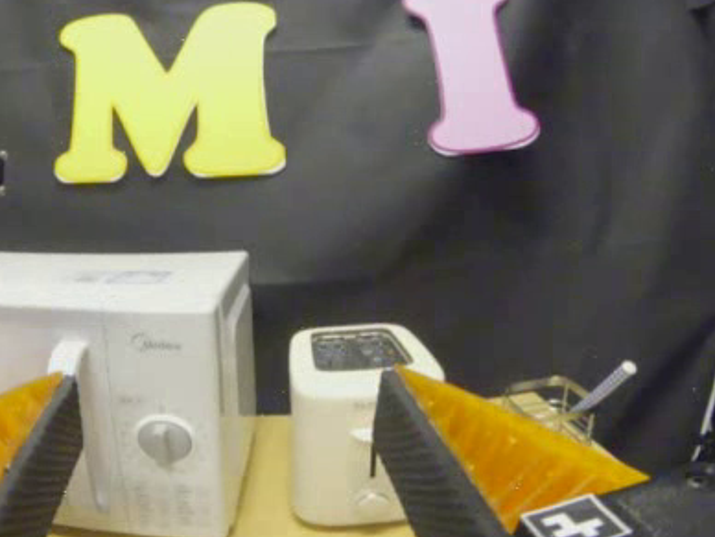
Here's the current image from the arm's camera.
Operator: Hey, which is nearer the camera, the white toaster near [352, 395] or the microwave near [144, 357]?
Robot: The microwave.
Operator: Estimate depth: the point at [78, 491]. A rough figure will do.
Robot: Approximately 424 mm.
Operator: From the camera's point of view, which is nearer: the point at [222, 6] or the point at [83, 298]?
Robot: The point at [83, 298].
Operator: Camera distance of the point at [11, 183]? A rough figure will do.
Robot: Approximately 824 mm.
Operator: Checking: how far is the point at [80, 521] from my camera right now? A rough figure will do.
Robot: Approximately 431 mm.
